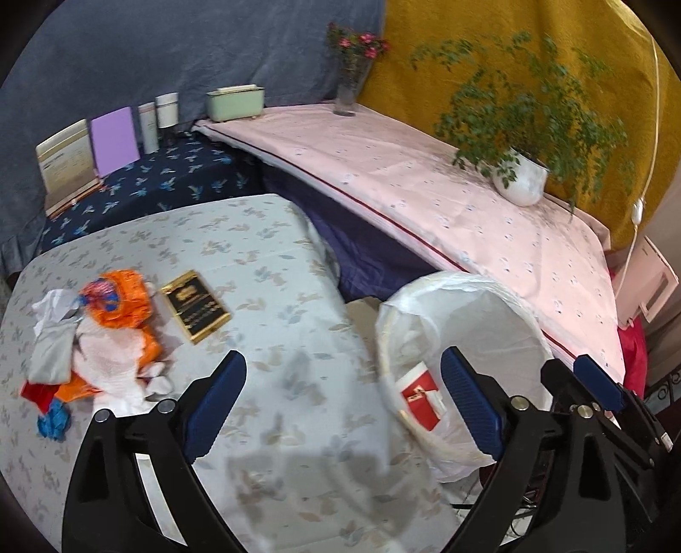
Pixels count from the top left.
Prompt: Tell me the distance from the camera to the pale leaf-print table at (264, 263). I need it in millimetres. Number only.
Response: 341

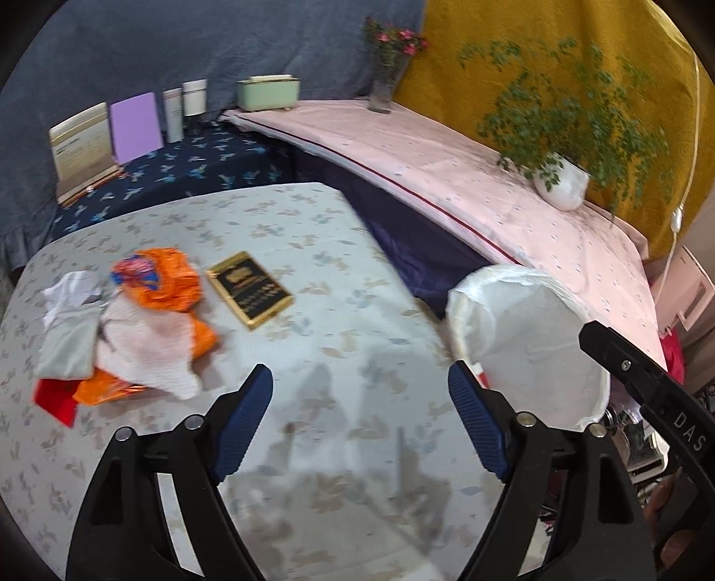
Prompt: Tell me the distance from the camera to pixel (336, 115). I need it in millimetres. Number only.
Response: 774

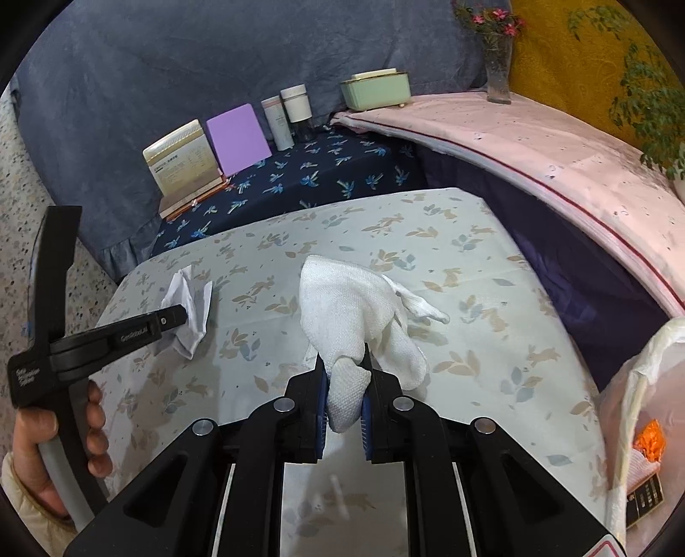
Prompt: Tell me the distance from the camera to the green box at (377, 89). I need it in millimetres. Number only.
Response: 601

